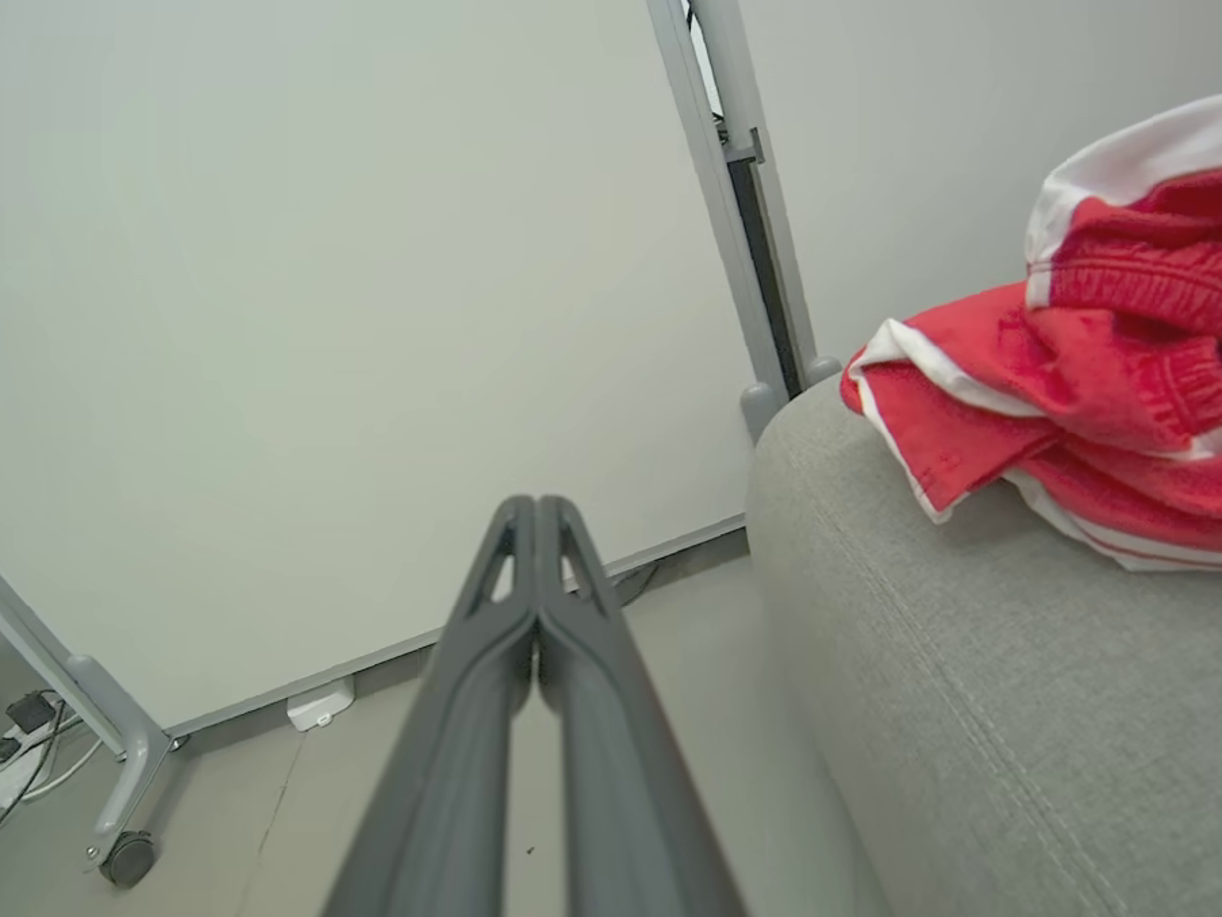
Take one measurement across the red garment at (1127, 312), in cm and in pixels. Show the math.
Physical size ≈ 15.9 cm
Edge pixels: (1127, 130), (1127, 566)
Size in the image = 566 - 130 = 436 px
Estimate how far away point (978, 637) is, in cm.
26.3
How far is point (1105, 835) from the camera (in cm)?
19.3
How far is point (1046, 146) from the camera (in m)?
0.67
